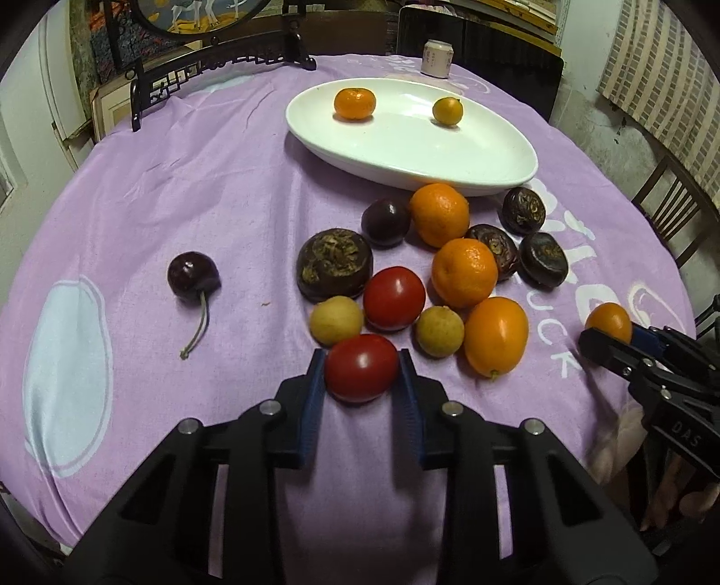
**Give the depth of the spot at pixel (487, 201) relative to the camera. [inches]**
8.1 inches

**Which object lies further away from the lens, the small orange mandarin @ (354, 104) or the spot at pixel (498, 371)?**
the small orange mandarin @ (354, 104)

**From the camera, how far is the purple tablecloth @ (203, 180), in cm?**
20.0 centimeters

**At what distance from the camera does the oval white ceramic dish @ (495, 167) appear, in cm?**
23.5 centimeters

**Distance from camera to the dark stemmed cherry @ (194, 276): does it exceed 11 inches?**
no

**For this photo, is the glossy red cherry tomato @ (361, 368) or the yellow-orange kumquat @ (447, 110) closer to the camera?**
the glossy red cherry tomato

